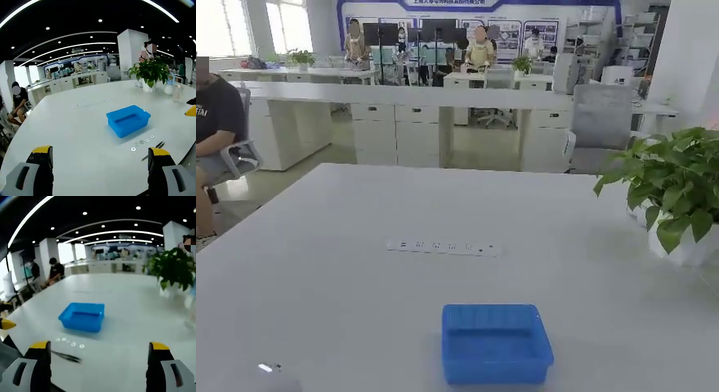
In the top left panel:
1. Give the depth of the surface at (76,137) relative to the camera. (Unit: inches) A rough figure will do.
roughly 13 inches
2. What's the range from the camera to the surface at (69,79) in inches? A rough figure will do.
roughly 97 inches
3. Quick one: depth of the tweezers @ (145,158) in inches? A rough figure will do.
roughly 8 inches
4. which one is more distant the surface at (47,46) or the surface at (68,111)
the surface at (47,46)
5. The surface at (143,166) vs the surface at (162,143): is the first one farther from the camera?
no
